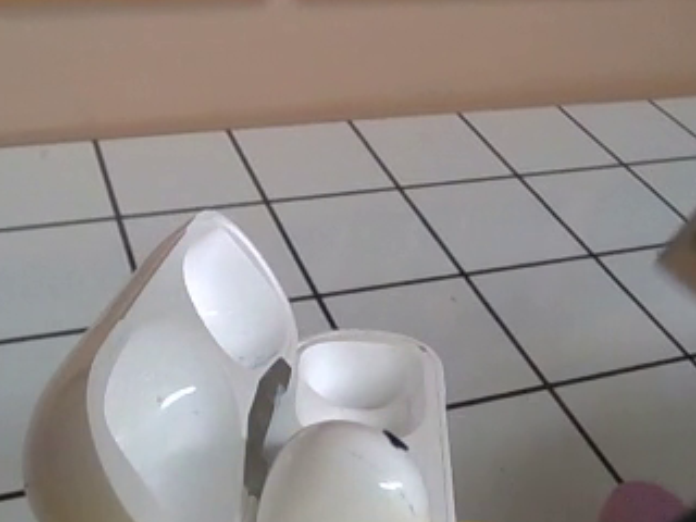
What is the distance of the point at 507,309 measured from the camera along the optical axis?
528 mm

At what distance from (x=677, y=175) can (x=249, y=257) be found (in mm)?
648

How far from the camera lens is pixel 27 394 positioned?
0.420 m

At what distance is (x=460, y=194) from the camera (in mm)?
626

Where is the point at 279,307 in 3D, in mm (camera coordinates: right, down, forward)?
(-9, 6, 113)

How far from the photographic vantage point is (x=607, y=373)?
49.5 cm

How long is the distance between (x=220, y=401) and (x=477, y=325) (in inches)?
17.18

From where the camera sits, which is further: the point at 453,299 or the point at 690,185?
the point at 690,185

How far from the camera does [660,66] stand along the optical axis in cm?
80.7

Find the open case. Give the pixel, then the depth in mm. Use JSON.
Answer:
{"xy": [162, 423], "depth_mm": 76}

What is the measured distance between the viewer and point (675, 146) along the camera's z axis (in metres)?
0.734

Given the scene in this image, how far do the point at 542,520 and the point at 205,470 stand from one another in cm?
36.0

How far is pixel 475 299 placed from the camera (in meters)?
0.533

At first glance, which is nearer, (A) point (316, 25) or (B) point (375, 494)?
(B) point (375, 494)

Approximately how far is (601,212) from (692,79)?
28.4 centimetres

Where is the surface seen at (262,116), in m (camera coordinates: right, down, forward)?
(-0.067, -0.113, 0.669)

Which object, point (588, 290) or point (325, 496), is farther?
point (588, 290)

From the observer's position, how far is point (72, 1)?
559 millimetres
